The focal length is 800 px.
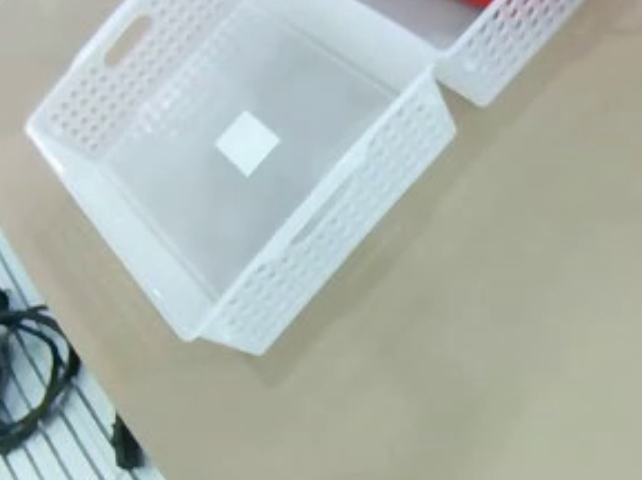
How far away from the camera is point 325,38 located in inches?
23.04

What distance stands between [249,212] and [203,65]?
16.2 centimetres

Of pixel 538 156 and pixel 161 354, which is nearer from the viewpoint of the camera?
pixel 538 156

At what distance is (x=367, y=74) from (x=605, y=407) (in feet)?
0.95

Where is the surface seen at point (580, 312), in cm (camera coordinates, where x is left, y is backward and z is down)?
(-14.0, -42.0, 3.8)

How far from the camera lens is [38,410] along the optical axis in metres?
0.78

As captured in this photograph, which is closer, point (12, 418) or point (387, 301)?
point (387, 301)

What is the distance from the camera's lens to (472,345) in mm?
444

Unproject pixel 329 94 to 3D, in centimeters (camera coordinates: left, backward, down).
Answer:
(-0.5, -57.3, -10.4)

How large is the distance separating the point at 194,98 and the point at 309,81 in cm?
10.9

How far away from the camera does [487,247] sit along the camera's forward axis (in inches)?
18.30

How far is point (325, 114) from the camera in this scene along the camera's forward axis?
567 mm

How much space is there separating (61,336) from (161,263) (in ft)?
1.05

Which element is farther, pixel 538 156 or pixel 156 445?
pixel 156 445

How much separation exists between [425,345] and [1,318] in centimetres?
56.6

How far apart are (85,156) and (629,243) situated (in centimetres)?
43.9

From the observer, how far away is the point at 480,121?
50.4 cm

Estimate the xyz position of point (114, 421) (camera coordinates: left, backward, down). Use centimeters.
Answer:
(19.7, -73.0, 16.5)

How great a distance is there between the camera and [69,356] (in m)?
0.79

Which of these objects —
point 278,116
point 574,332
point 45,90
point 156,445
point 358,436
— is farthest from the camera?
point 45,90

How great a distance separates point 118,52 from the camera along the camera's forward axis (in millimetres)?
677

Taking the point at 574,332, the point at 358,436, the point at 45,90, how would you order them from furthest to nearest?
the point at 45,90 > the point at 358,436 > the point at 574,332

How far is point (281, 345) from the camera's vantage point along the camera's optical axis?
50.8 centimetres
